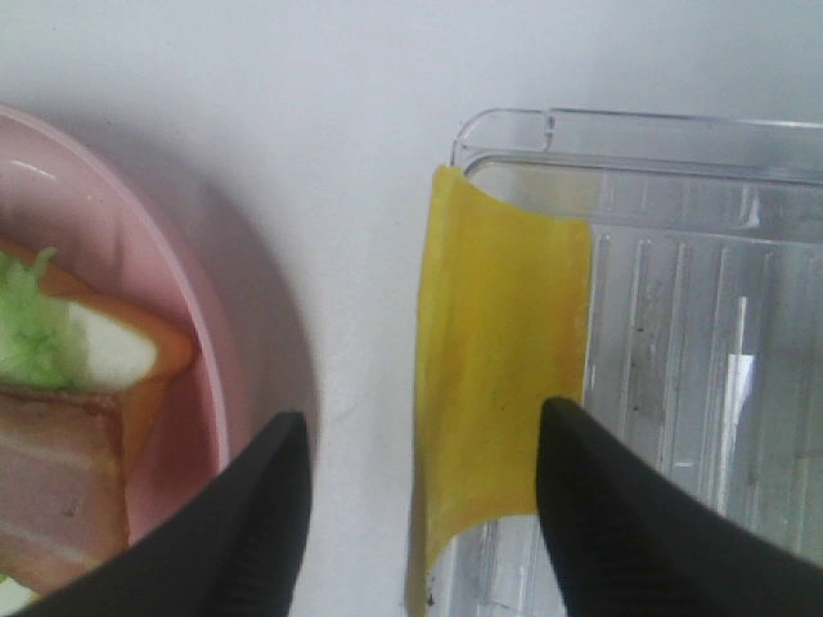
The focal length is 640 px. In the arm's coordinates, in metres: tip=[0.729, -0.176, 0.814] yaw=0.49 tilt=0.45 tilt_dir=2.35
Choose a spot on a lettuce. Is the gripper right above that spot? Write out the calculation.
Lettuce: at (41, 347)
Going straight down, the gripper lands at: (416, 447)
Offset right in the image ≈ -0.105 m
Offset up in the image ≈ 0.018 m
Image right, in the arm's axes = (cos(yaw), sin(yaw)) = (cos(0.49), sin(0.49)) = (0.882, 0.471)
Image up, in the arm's axes = (-sin(yaw), cos(yaw)) = (-0.471, 0.882)
Move = offset right × image right + offset up × image up = -0.105 × (0.882, 0.471) + 0.018 × (-0.471, 0.882) = (-0.101, -0.034) m
New position = tip + move = (0.729, -0.176) + (-0.101, -0.034) = (0.628, -0.210) m
Distance to move = √((-0.101)² + (-0.034)²) = 0.107 m
Lined up (within 0.02 m)? 0.107 ≥ 0.02, so no
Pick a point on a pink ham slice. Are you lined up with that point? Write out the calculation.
Pink ham slice: at (64, 523)
Going straight down, the gripper lands at: (416, 447)
Offset right in the image ≈ -0.092 m
Offset up in the image ≈ -0.026 m
Image right, in the arm's axes = (cos(yaw), sin(yaw)) = (cos(0.49), sin(0.49)) = (0.882, 0.471)
Image up, in the arm's axes = (-sin(yaw), cos(yaw)) = (-0.471, 0.882)
Move = offset right × image right + offset up × image up = -0.092 × (0.882, 0.471) + (-0.026) × (-0.471, 0.882) = (-0.069, -0.066) m
New position = tip + move = (0.729, -0.176) + (-0.069, -0.066) = (0.660, -0.242) m
Distance to move = √((-0.069)² + (-0.066)²) = 0.095 m
Lined up (within 0.02 m)? 0.095 ≥ 0.02, so no
